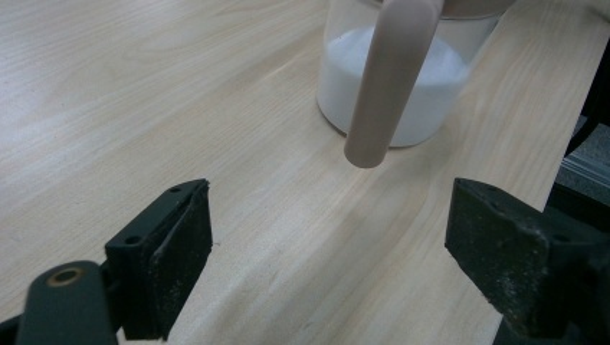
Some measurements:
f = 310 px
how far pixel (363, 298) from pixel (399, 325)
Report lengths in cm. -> Approx. 1.7 cm
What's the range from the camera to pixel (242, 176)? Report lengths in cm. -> Approx. 15.8 cm
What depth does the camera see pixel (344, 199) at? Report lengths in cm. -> Approx. 15.5 cm
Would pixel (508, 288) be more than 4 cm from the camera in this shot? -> Yes
